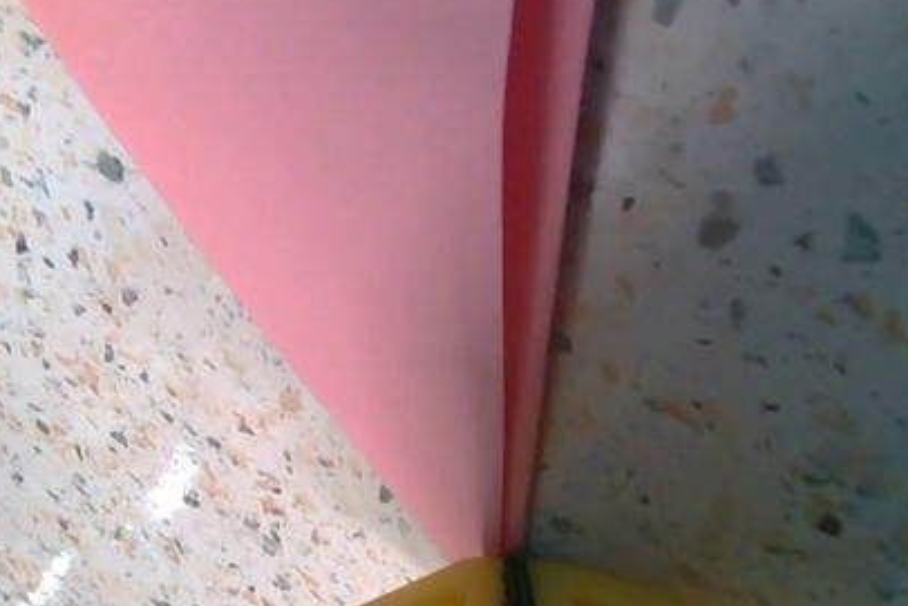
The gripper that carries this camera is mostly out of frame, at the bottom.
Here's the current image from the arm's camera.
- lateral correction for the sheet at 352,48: Left
